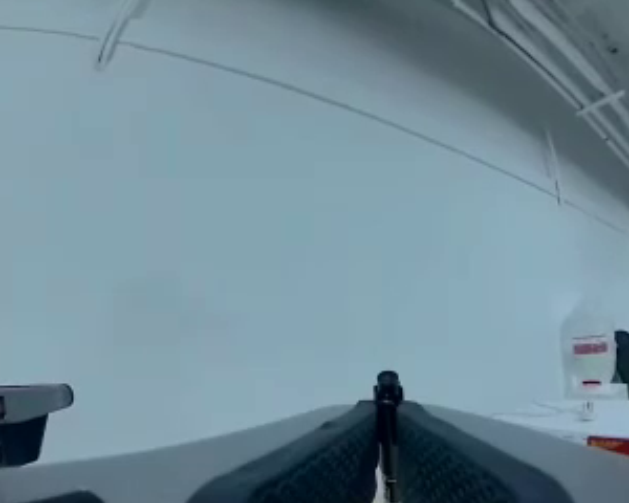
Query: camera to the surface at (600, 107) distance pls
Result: 1.59m
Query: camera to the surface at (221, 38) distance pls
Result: 1.10m
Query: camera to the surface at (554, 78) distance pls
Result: 1.47m
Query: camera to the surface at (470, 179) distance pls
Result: 1.44m
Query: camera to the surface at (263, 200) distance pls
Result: 1.03m
